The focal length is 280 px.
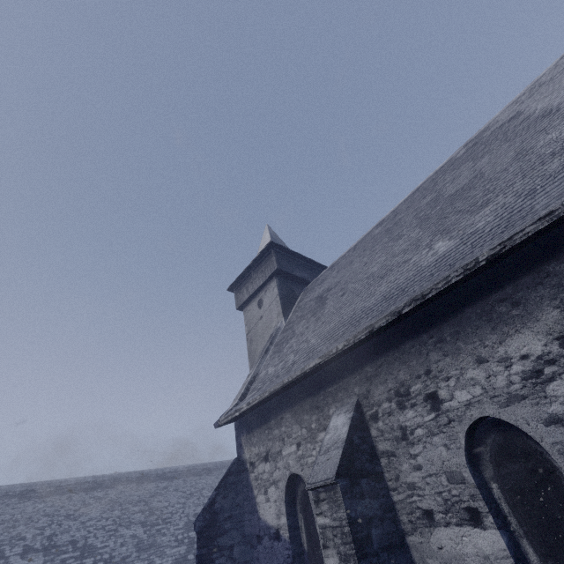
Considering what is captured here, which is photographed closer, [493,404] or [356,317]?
[493,404]

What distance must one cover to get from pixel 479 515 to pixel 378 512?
1378mm

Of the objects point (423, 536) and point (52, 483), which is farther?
point (52, 483)

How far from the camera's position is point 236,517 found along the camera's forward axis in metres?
7.21

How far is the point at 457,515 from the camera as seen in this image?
13.1 feet

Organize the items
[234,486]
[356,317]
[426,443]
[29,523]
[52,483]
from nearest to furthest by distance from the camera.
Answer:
[426,443], [356,317], [234,486], [29,523], [52,483]

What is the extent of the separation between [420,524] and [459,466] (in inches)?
44.4

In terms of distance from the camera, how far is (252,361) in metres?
13.5

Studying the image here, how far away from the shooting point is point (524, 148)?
19.6 feet

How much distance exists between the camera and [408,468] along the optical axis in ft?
15.2

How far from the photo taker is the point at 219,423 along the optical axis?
27.1 feet

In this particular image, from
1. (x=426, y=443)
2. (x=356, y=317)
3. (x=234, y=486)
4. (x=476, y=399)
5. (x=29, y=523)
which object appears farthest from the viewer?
(x=29, y=523)

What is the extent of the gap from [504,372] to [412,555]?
3.11 metres

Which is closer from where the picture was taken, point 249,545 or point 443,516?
point 443,516

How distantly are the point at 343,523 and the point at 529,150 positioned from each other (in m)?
7.65

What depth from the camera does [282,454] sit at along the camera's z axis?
6.94m

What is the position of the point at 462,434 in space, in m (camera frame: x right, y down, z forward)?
(2.68, 2.26, 4.19)

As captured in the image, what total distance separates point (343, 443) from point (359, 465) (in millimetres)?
415

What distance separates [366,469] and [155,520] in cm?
2056

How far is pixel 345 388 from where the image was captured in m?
6.02

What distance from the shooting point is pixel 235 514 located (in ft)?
23.8

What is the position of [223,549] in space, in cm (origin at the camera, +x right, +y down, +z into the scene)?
(-143, 652, 688)

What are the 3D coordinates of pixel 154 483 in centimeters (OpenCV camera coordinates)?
(-969, 1533, 2147)
